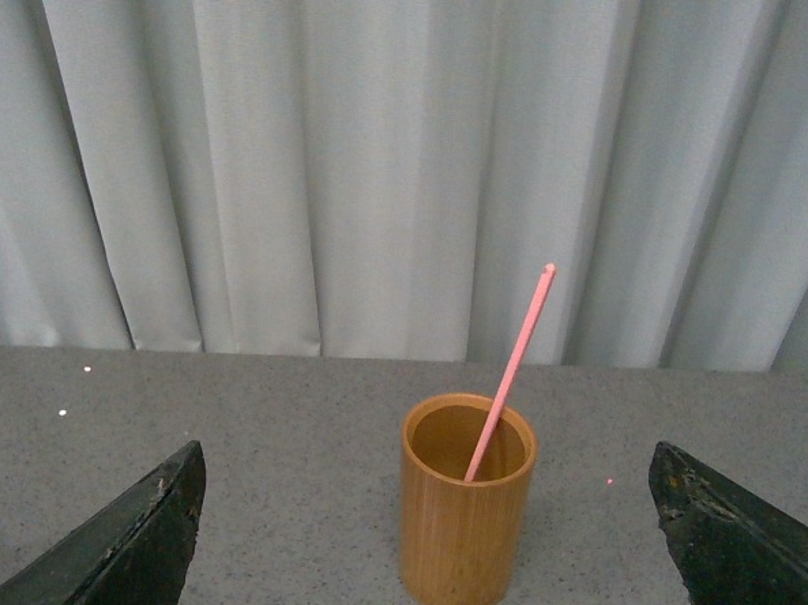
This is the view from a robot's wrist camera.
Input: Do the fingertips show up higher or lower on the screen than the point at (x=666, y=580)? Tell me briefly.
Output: The fingertips are higher in the shot.
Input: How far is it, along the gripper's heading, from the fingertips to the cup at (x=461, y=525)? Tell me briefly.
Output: Approx. 0.140 m.
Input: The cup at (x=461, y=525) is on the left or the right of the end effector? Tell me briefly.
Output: My answer: right.
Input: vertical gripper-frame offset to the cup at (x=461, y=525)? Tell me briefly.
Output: A correction of 0.183 m down.
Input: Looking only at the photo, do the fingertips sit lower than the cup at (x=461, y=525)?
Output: No.
